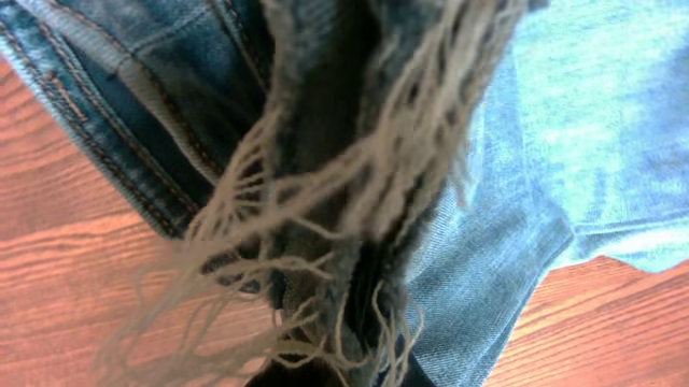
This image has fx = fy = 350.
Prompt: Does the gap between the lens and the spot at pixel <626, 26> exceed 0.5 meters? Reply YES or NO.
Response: NO.

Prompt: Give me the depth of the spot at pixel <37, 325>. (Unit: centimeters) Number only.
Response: 25.7

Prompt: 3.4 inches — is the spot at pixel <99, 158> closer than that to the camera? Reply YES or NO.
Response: NO.

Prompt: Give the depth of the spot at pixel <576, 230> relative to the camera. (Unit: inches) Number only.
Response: 10.1

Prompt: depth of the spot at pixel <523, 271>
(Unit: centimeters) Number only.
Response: 25.8

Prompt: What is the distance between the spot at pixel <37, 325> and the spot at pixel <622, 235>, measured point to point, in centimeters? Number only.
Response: 44.0

